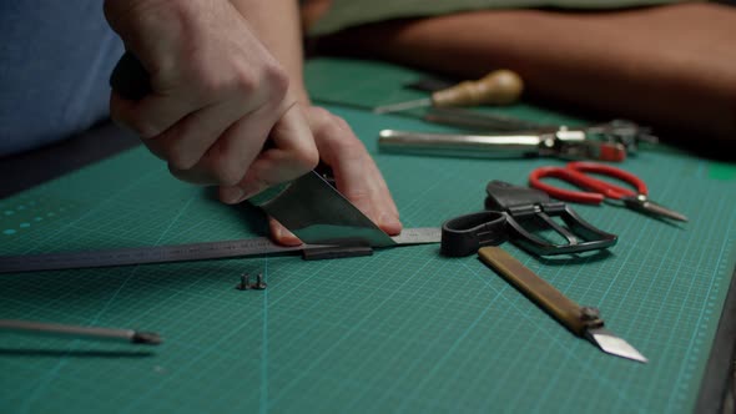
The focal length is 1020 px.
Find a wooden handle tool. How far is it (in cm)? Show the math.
Pixel: (558, 303)
Edges: (480, 248), (645, 362)
Size in the image = √((645 − 480)² + (362 − 248)²) = 201 px
Actual size ≈ 11.3 cm
Distance = focal length × actual size / size in the image = 1020 × 11.3 / 201 = 57.3 cm
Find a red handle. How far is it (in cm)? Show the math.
Pixel: (586, 182)
Edges: (529, 178), (645, 186)
Size in the image = √((645 − 529)² + (186 − 178)²) = 116 px
Actual size ≈ 8.5 cm
Distance = focal length × actual size / size in the image = 1020 × 8.5 / 116 = 74.7 cm
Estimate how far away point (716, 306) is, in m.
0.593
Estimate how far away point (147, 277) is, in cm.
61.1
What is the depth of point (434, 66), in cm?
108.8
